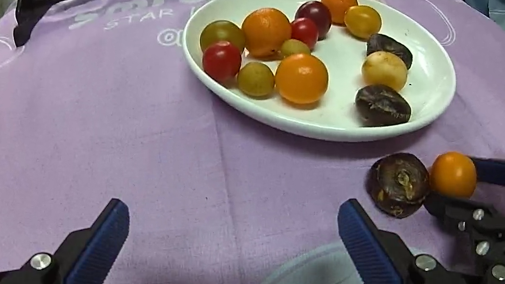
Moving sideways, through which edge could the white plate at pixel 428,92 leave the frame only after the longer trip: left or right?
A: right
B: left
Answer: B: left
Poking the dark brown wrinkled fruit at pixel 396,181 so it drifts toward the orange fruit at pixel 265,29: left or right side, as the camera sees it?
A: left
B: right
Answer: B: right
